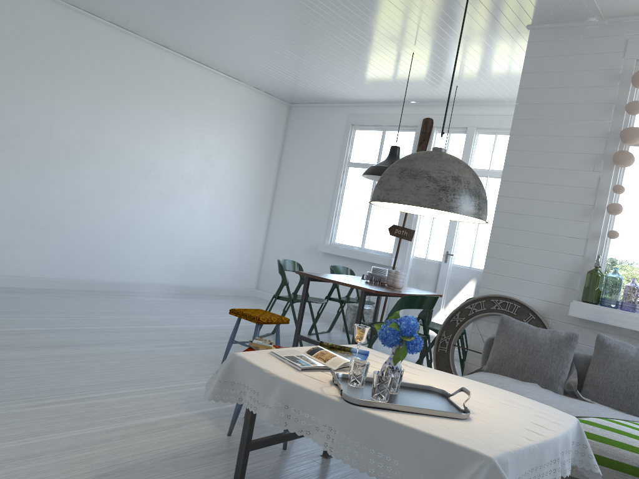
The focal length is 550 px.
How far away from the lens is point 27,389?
3709 millimetres

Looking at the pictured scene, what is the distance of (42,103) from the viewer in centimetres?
697

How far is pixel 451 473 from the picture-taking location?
2059mm

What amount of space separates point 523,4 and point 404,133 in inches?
159

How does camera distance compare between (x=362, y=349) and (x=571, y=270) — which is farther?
(x=571, y=270)

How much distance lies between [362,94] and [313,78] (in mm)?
866

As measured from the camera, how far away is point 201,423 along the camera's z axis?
368 cm

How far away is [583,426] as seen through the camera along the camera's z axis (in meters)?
3.46

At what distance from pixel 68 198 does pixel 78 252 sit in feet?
2.51

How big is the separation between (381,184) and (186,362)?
3125 millimetres

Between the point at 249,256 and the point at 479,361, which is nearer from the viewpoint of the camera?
the point at 479,361

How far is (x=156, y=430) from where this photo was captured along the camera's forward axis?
11.2 feet

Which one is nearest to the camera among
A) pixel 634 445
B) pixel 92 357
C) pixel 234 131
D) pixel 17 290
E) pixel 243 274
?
pixel 634 445

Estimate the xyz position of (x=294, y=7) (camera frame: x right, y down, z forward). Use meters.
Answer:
(-0.27, -2.54, 5.81)

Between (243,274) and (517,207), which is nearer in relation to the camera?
(517,207)

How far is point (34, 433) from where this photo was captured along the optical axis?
10.1 ft

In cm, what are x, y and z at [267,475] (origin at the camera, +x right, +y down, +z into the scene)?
(-29, 127, 310)

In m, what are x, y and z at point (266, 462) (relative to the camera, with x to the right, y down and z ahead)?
(-0.31, 1.26, 3.26)

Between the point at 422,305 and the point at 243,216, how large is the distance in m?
5.30

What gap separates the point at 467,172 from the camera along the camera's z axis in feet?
8.55

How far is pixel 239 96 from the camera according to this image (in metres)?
9.41

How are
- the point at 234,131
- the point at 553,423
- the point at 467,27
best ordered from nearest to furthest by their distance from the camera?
the point at 553,423
the point at 467,27
the point at 234,131

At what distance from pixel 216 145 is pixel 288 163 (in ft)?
5.08
